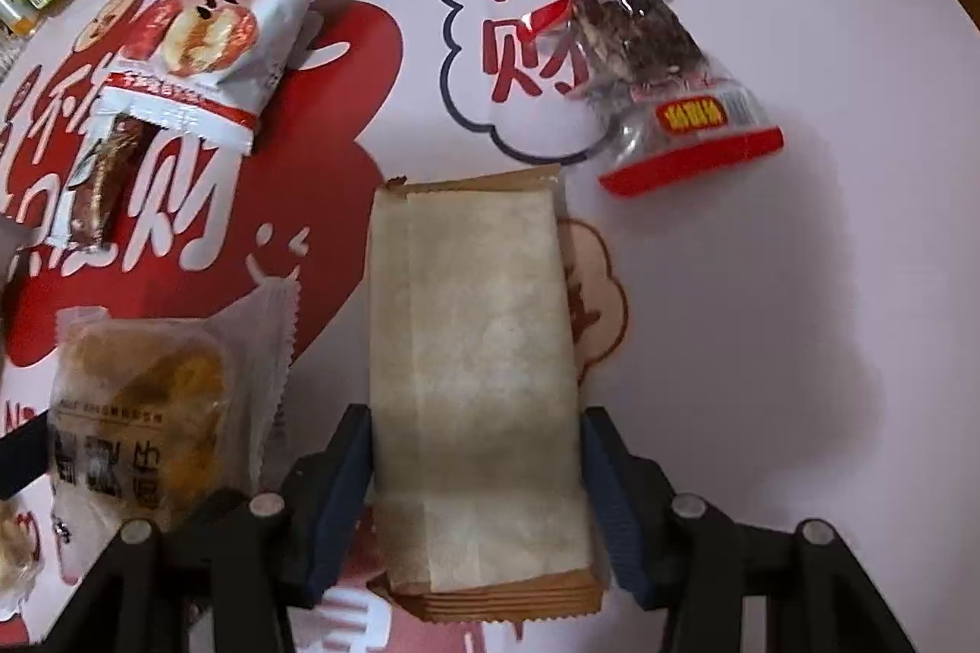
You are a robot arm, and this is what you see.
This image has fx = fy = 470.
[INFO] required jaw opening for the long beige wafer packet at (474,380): 5.2 cm
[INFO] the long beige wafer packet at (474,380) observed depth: 11.5 cm
